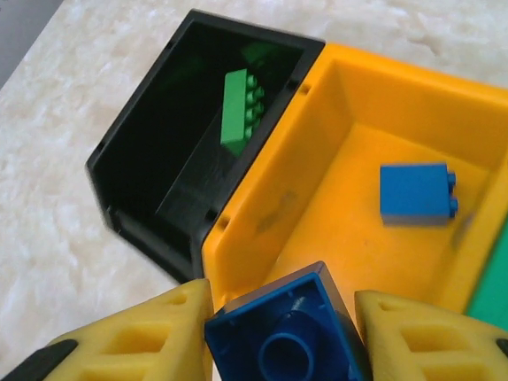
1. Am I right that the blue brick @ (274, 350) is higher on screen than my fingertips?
no
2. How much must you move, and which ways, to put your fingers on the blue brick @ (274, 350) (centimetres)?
0 centimetres left / 1 centimetre down / 1 centimetre back
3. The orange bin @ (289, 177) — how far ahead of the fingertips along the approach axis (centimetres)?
12 centimetres
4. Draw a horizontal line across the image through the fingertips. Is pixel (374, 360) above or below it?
below
